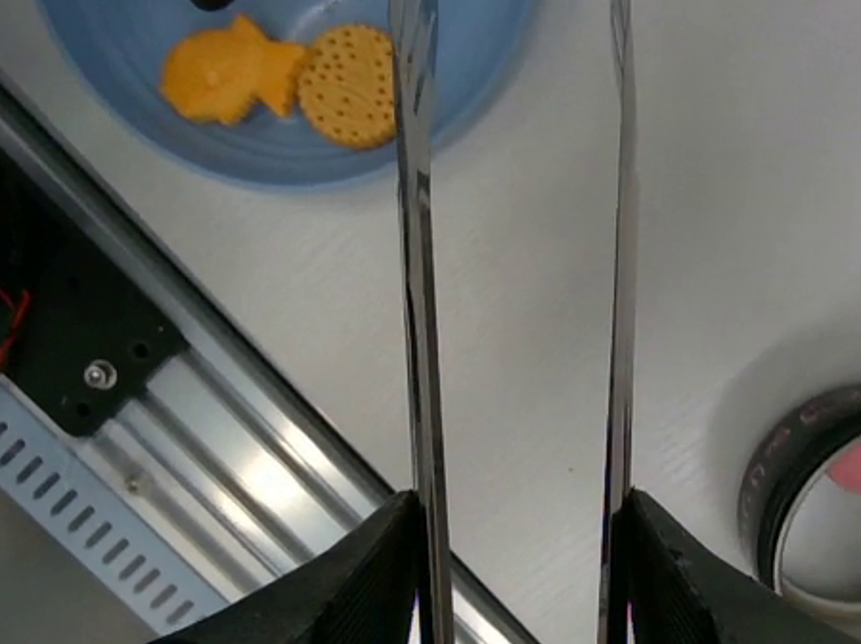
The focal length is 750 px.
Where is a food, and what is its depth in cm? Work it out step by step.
Pixel: (349, 67)
Opposite edges: (343, 25), (348, 146)
Size in the image = √((348 − 343)² + (146 − 25)²) = 121 px
Physical size ≈ 4.6 cm
Depth = focal length × physical size ÷ size in the image = 750 × 4.6 ÷ 121 = 28.5 cm
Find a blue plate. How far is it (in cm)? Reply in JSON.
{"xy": [119, 14], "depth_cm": 29.8}
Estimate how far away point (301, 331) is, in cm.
33.6
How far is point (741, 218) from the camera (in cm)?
31.9
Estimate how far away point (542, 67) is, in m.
0.308
